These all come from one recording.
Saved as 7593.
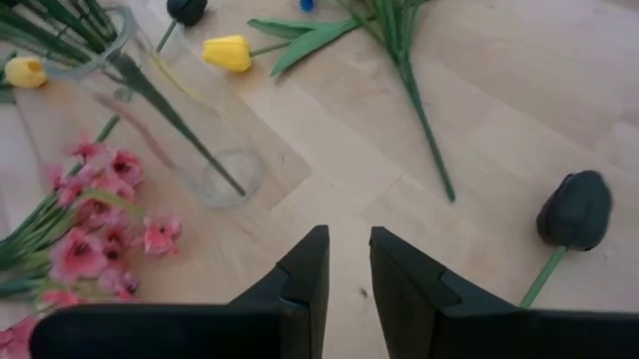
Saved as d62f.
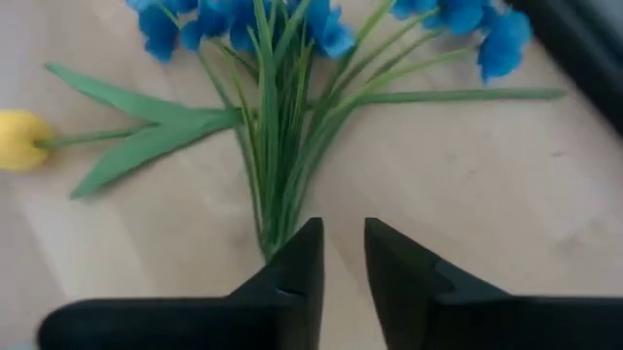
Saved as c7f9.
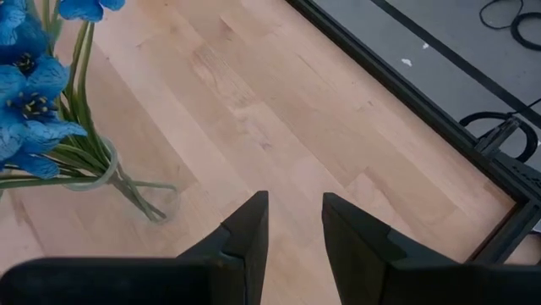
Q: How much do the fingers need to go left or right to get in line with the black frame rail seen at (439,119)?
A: 22.4 cm right.
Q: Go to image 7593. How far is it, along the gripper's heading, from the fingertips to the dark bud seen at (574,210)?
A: 6.5 cm.
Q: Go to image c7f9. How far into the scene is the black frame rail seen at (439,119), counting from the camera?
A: 38.0 cm.
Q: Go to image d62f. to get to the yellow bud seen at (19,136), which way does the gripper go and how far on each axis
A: 16.3 cm left, 1.8 cm up, 6.3 cm forward.
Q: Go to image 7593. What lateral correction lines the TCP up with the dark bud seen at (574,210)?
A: 13.0 cm right.
